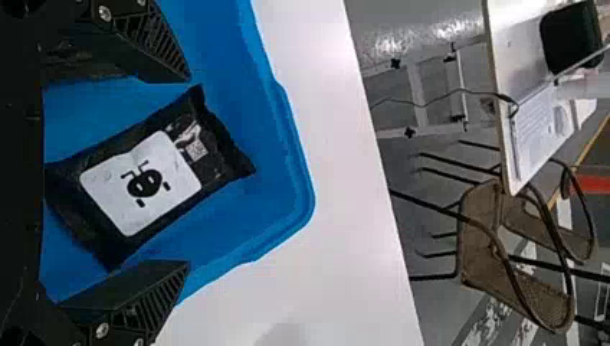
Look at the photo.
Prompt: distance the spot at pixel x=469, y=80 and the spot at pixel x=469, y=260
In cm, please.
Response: 138 cm

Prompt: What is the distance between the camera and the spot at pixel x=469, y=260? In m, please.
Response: 1.45 m

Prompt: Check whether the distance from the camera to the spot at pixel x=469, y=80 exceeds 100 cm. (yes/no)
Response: yes

